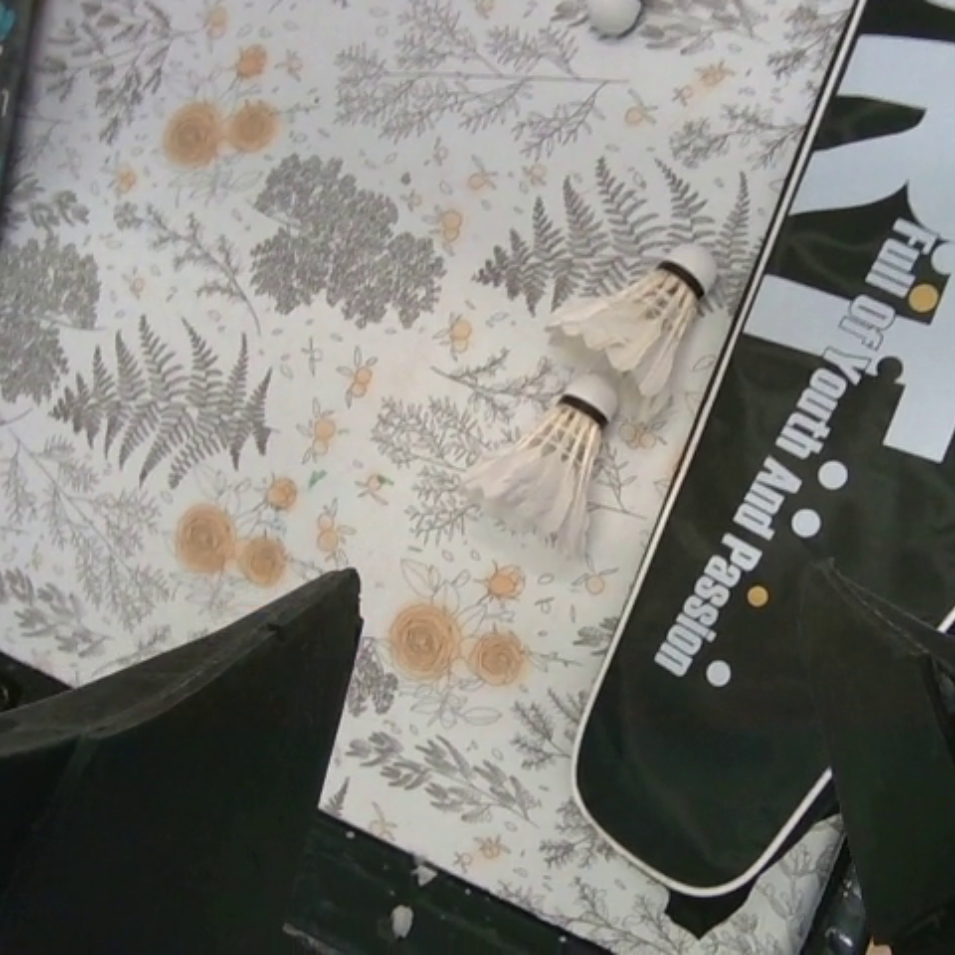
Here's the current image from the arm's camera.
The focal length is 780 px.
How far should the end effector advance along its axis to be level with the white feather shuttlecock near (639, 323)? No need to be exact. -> roughly 0.19 m
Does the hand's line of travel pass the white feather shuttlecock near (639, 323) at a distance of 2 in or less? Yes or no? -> no
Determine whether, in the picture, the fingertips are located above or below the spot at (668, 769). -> above
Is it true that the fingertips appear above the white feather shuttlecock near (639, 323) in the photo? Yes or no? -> no
